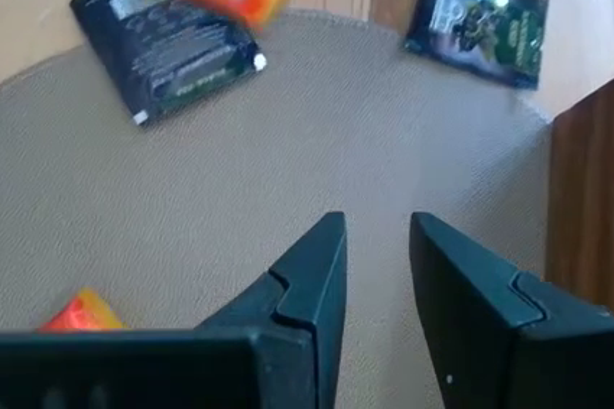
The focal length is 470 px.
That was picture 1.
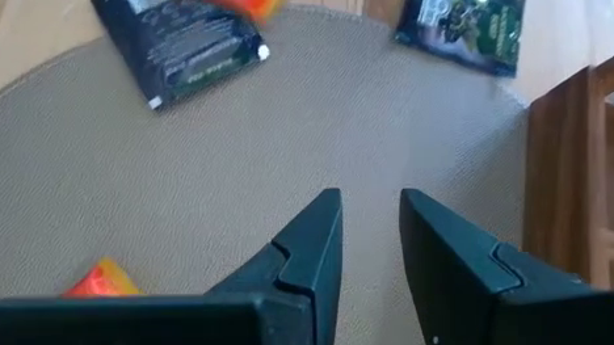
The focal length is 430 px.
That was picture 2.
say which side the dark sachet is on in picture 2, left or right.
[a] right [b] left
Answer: a
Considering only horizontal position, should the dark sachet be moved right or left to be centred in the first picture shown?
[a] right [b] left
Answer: b
